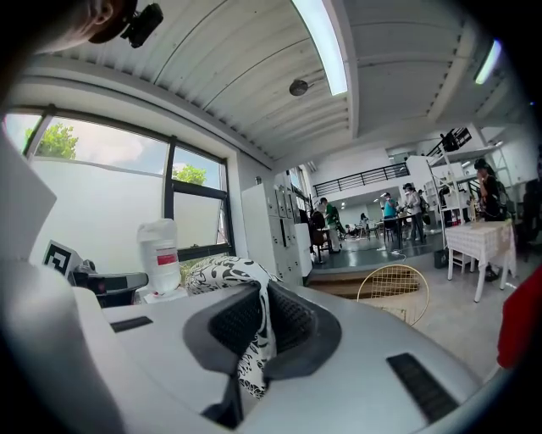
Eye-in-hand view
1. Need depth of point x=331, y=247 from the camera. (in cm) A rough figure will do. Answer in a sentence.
It's about 362 cm away.
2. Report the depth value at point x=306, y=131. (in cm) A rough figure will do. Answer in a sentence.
I'd estimate 206 cm.
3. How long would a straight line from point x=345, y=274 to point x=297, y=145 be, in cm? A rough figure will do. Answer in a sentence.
It comes to 272 cm.
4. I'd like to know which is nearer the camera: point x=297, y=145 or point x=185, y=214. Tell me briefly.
Closer: point x=185, y=214
